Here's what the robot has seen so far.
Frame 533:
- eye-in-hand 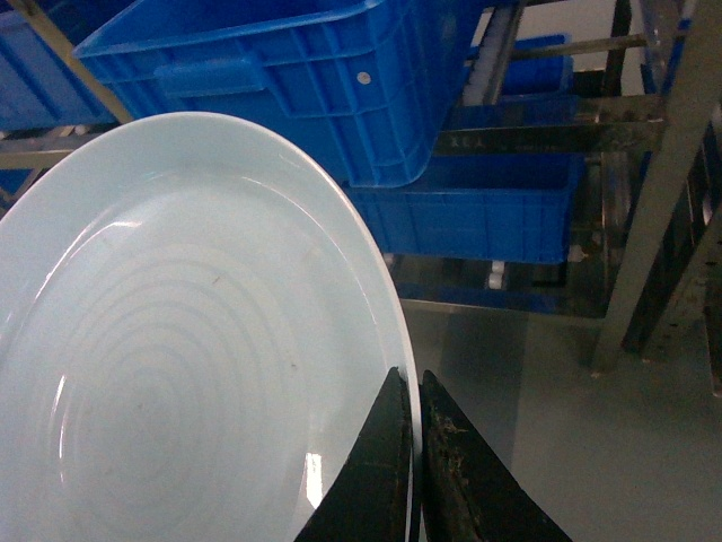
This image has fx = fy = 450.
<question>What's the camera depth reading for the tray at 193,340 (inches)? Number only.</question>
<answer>5.2</answer>
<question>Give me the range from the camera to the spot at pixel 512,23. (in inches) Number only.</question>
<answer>26.9</answer>
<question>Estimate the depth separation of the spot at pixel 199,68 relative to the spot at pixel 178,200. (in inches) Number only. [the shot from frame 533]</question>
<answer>9.0</answer>
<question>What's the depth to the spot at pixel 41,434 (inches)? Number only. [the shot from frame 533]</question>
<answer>5.7</answer>
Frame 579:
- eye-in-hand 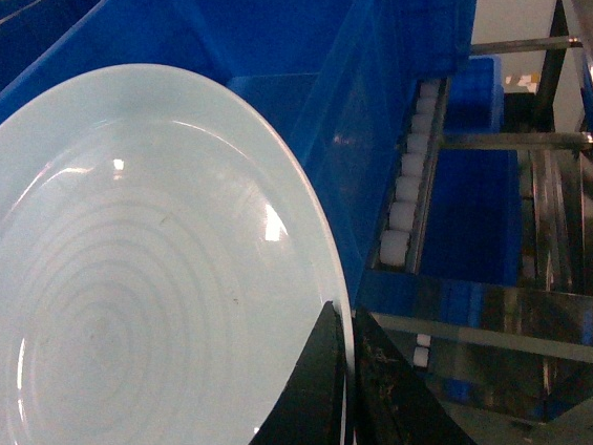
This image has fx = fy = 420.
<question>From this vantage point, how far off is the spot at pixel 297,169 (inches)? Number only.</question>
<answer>3.6</answer>
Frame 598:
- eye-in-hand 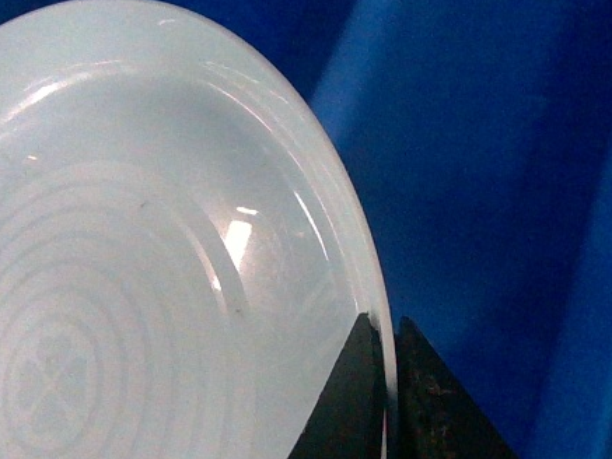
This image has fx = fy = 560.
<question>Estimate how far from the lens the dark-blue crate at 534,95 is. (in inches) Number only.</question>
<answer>14.4</answer>
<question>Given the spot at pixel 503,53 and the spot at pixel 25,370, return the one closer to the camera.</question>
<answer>spot at pixel 25,370</answer>
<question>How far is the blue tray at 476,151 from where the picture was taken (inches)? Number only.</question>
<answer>14.5</answer>
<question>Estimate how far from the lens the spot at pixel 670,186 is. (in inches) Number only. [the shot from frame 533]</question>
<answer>18.9</answer>
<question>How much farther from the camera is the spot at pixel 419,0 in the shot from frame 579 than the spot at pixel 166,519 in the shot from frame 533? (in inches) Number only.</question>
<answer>13.1</answer>
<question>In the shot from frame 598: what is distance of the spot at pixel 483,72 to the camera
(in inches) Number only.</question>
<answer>15.5</answer>
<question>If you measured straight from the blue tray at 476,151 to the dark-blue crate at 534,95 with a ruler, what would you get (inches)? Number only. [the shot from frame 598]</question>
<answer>2.2</answer>
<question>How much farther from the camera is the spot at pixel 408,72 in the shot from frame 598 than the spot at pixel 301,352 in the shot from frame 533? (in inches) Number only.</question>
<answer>12.3</answer>
